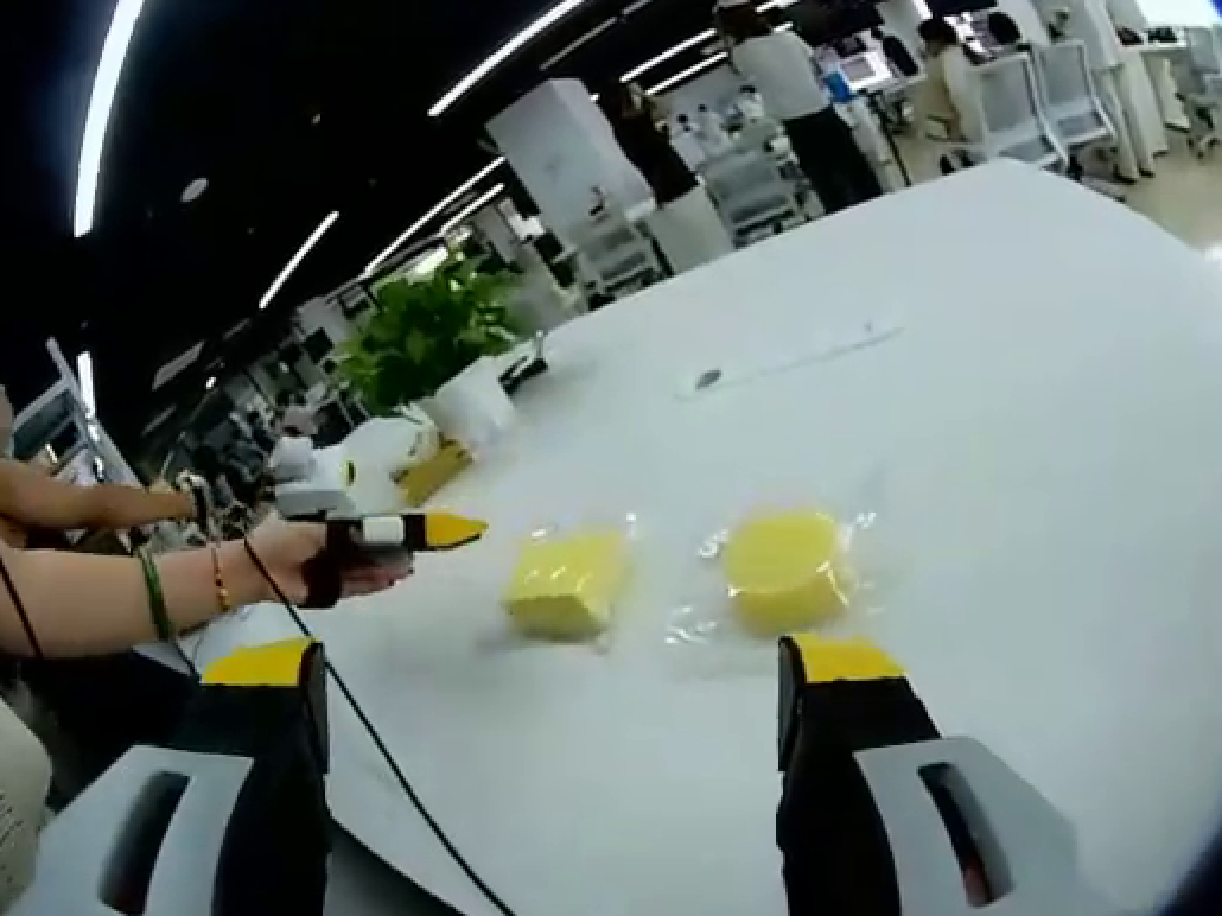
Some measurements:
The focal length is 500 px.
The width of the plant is 188 mm.
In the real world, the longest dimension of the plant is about 345 mm.
